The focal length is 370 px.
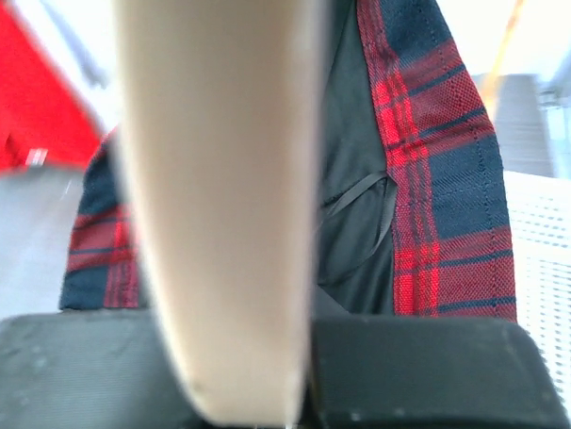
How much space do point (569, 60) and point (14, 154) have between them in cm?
100.6

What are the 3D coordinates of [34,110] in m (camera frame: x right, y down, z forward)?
(-0.404, -0.167, 0.585)

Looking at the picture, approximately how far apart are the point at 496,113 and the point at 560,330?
15.51 inches

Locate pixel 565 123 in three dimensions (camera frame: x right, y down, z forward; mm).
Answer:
(493, -159, 645)

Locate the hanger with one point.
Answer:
[225,179]

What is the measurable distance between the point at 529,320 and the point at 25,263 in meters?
0.77

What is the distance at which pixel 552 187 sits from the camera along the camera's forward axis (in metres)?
0.44

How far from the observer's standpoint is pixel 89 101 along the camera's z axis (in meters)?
0.64

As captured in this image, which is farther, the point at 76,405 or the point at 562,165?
the point at 562,165

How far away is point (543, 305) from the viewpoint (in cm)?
46.6

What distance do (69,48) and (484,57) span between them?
2.531 feet

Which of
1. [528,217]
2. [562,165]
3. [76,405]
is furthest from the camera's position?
[562,165]

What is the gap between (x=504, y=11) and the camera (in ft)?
2.04

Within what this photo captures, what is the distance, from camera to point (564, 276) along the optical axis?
0.48 metres

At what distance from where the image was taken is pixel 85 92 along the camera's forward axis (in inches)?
25.07

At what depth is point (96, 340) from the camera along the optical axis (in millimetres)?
33

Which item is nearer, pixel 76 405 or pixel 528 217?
pixel 76 405

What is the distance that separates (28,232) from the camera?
26.29 inches

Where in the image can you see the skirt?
[442,160]
